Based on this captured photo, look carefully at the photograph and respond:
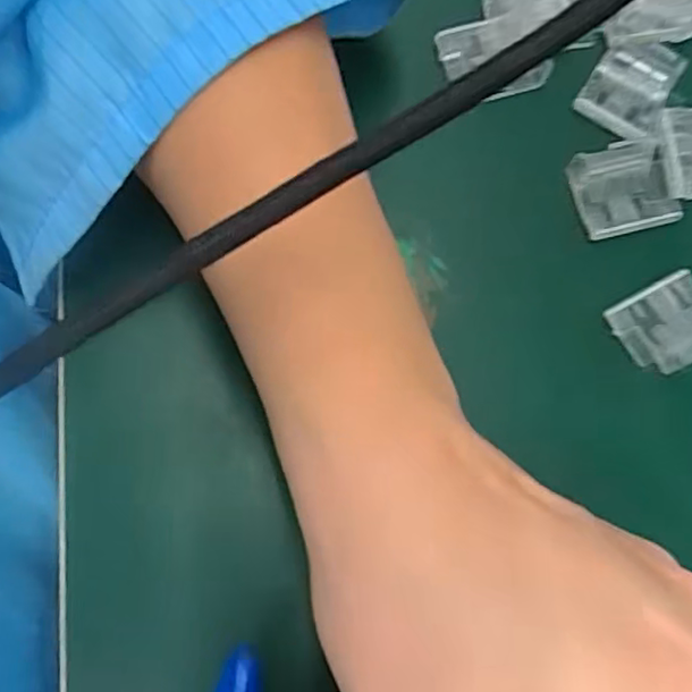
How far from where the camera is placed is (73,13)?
0.162 m

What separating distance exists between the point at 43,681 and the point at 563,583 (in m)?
0.166

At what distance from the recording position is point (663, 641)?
0.410 feet

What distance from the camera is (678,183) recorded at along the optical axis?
0.228m

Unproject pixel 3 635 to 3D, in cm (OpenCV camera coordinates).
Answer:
(-10.1, 8.6, 19.0)

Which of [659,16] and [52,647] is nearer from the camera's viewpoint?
[52,647]

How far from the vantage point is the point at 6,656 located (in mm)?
190

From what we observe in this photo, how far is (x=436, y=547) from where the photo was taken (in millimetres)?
131

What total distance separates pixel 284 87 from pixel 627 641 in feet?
0.452

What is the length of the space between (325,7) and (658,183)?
0.119 m

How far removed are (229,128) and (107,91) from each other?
0.097 ft

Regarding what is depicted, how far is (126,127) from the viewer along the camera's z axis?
0.539 ft

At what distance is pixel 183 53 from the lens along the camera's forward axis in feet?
0.525

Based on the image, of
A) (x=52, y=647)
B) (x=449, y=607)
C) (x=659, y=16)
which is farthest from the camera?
(x=659, y=16)

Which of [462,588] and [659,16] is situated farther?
[659,16]

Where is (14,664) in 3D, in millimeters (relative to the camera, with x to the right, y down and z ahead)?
(-100, 96, 193)

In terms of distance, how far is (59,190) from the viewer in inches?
6.89

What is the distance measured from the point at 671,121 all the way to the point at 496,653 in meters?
0.179

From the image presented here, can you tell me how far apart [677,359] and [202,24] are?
0.158 m

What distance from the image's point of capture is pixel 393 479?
13.7 centimetres

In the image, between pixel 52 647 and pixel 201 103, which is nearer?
pixel 201 103

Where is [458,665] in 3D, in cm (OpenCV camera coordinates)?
(2.0, 5.7, 12.1)

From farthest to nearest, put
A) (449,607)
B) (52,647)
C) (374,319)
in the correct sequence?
(52,647) > (374,319) > (449,607)
